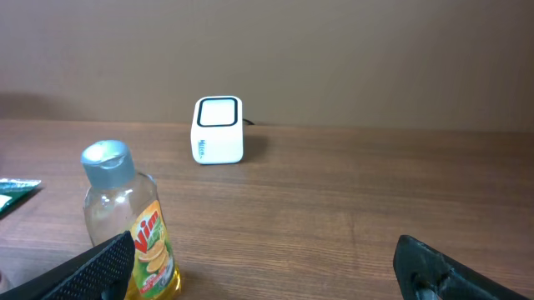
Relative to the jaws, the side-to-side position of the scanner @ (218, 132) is eighty-two millimetres left.
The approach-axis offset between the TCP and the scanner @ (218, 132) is three hundred sixty-five millimetres.
